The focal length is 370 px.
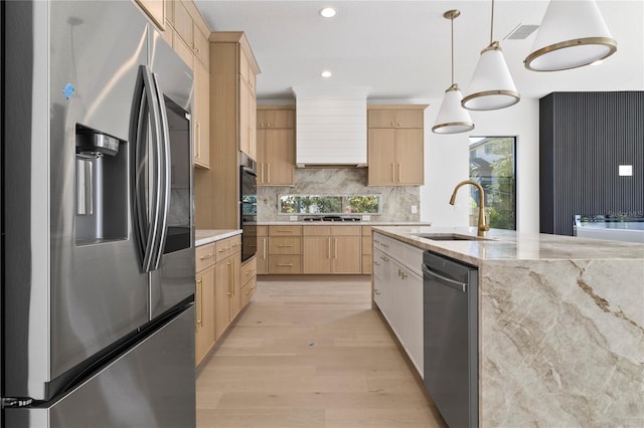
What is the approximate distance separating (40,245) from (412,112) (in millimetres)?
5460

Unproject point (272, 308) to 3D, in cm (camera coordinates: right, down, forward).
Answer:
(-52, 99, 380)

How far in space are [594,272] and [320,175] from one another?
4846 millimetres

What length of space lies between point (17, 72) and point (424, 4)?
3.13m

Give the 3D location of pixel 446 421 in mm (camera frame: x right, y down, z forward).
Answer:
(539, 901, 1584)

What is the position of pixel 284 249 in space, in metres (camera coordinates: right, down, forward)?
(-0.55, 0.52, 5.34)

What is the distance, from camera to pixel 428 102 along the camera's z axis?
231 inches

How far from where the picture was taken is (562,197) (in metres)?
5.54

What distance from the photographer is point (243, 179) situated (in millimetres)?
3475

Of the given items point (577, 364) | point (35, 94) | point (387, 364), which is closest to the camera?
point (35, 94)

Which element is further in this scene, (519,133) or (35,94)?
(519,133)

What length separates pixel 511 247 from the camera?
1.66 m

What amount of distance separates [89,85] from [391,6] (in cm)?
293

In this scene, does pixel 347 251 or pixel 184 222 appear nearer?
pixel 184 222

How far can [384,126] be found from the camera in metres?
5.56

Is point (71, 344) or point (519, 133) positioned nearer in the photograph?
point (71, 344)

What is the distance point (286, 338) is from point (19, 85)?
8.37 feet

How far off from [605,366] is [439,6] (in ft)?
9.65

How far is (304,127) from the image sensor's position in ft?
17.8

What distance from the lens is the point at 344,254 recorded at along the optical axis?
5.34 meters

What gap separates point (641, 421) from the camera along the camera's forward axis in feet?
4.08

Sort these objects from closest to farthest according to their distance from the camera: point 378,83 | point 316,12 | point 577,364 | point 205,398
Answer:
point 577,364, point 205,398, point 316,12, point 378,83

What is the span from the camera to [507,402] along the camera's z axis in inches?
49.8
